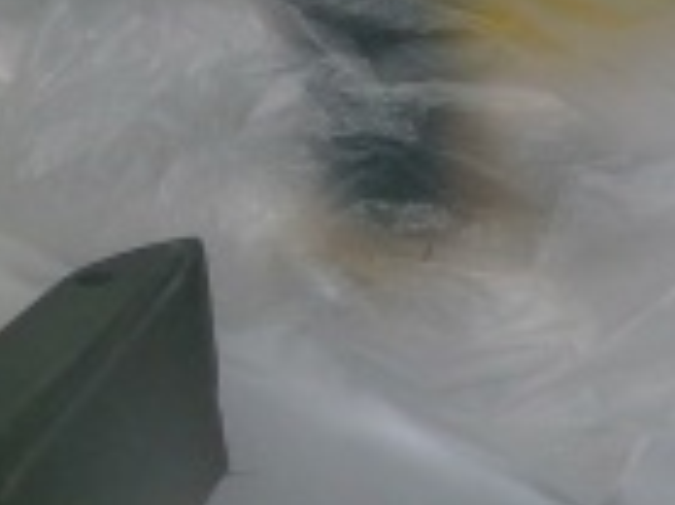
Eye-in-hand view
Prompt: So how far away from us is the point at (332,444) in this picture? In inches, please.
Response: 10.8 inches

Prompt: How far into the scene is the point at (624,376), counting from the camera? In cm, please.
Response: 21.9 centimetres

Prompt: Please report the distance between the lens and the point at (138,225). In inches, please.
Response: 11.3 inches

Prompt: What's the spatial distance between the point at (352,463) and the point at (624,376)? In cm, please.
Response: 7.8 centimetres

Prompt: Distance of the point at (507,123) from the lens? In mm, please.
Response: 212 millimetres

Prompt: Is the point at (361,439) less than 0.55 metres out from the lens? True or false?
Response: true

